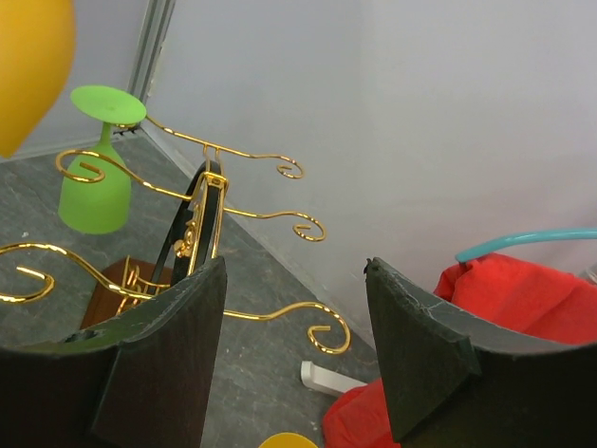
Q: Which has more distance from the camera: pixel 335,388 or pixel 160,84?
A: It would be pixel 160,84.
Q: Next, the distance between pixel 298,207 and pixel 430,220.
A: The distance is about 23.7cm.
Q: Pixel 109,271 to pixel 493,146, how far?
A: Straight line: 56.7cm.
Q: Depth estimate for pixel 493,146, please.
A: I'd estimate 49.7cm.
